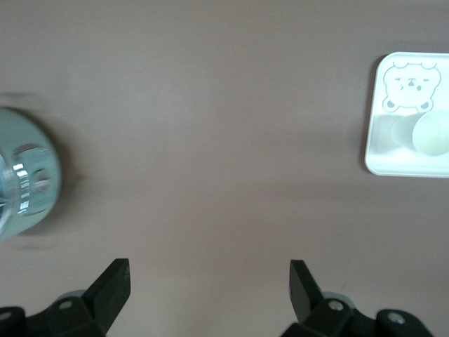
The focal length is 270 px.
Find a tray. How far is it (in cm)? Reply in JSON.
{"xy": [392, 151], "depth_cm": 51.3}
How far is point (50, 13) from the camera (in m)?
0.492
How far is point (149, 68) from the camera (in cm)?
50.5
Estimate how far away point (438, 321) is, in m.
0.589
